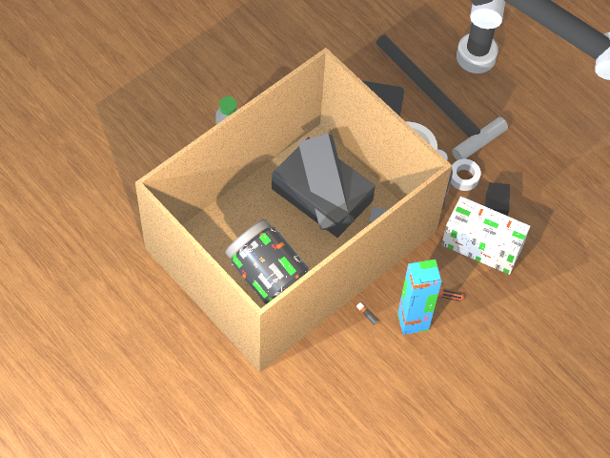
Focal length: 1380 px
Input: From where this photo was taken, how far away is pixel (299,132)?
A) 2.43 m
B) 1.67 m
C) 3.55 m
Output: A
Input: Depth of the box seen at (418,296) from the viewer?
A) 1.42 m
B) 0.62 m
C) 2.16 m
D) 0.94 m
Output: C
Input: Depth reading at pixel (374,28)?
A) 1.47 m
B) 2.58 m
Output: B
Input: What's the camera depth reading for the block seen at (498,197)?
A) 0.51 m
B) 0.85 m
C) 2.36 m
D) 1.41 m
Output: C
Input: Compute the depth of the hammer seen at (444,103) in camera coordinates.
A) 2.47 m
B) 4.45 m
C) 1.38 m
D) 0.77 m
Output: A
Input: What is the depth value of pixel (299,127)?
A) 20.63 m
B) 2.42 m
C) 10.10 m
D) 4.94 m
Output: B
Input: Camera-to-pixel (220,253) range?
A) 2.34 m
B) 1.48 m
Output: A
